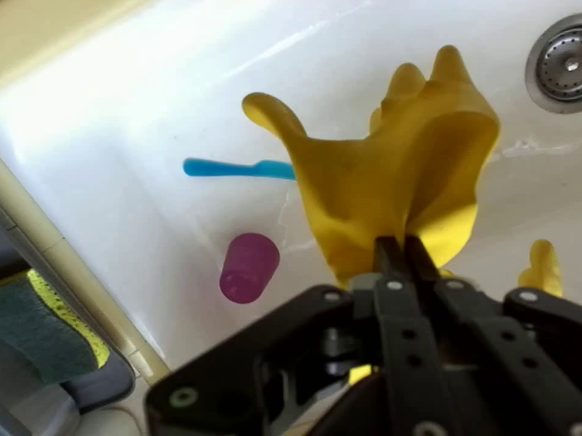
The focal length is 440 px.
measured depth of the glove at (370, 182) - 17.5 cm.
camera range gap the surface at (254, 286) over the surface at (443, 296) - 46.0 cm.
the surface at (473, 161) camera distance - 17.1 cm.
